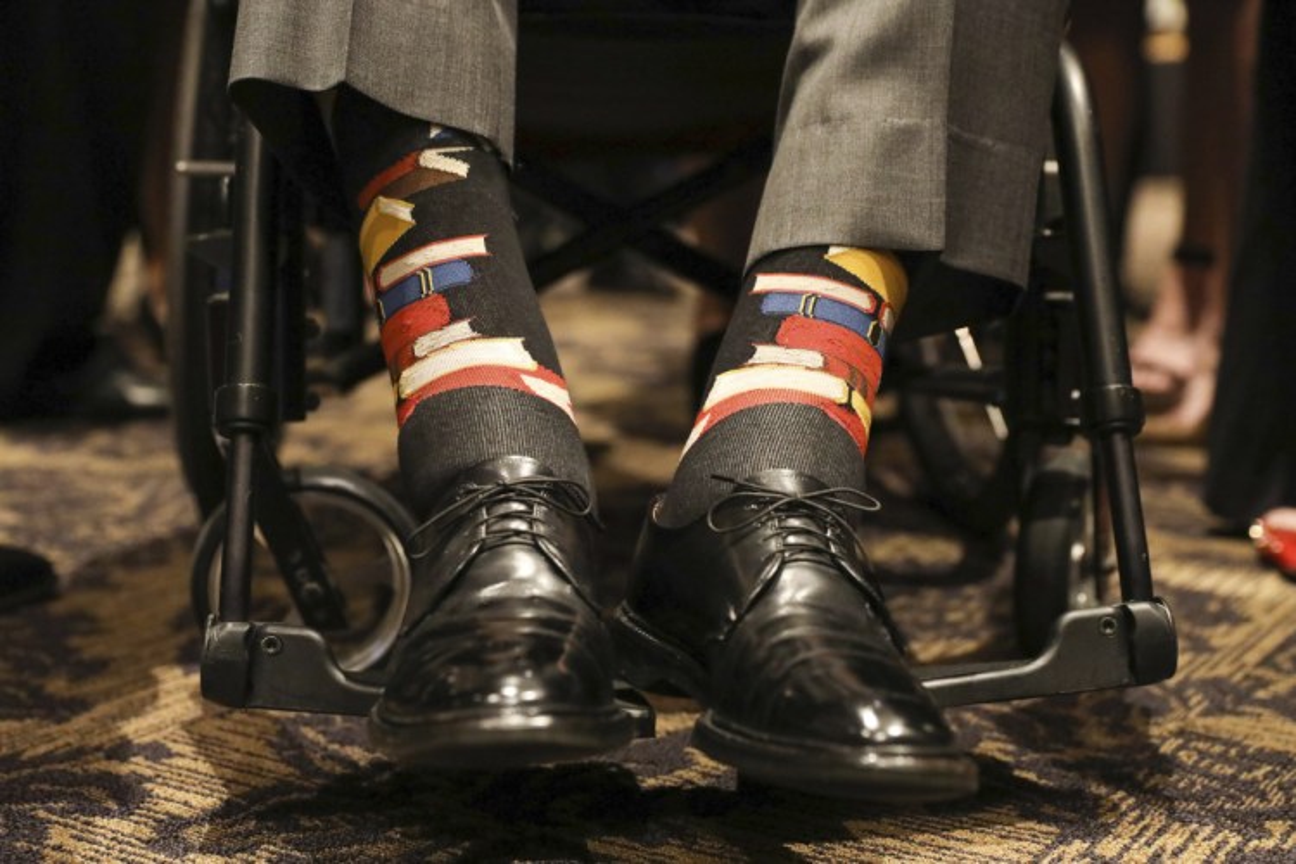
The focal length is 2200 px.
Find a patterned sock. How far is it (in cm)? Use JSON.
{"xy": [453, 299], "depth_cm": 108.6}
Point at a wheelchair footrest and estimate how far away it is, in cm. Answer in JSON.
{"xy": [311, 673], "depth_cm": 106.6}
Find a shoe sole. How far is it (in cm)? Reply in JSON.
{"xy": [783, 752], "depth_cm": 95.4}
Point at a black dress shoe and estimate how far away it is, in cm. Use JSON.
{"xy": [785, 645], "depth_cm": 98.9}
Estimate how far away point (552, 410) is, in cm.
108.3
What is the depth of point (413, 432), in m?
1.080
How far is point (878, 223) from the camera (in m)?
1.101
